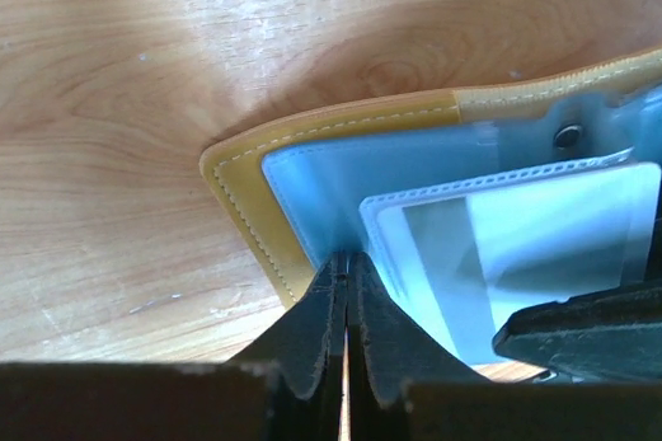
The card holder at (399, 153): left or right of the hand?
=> Right
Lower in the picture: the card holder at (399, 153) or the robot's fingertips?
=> The robot's fingertips
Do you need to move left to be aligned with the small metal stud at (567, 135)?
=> No
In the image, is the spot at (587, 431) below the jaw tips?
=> Yes
